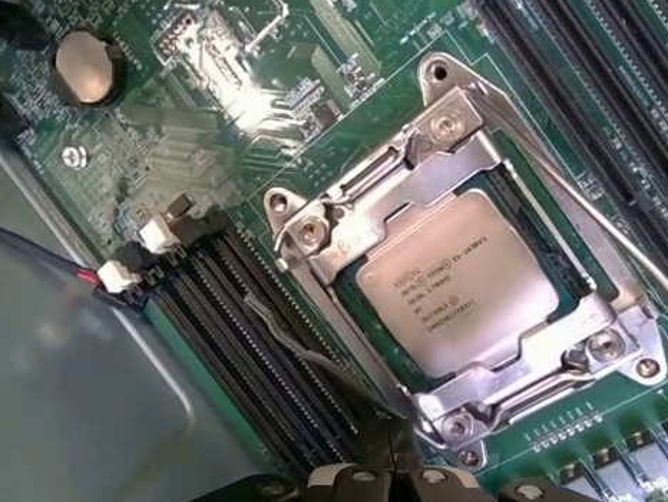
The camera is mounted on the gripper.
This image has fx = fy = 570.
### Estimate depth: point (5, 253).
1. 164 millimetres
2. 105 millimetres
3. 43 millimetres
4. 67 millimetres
1

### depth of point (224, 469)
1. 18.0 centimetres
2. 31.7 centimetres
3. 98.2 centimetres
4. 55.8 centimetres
1

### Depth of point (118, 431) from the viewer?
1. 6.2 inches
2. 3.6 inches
1

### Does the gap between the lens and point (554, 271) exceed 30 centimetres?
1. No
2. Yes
1

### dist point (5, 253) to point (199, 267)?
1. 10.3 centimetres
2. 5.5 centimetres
2

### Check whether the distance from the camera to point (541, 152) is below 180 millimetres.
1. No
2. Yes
2

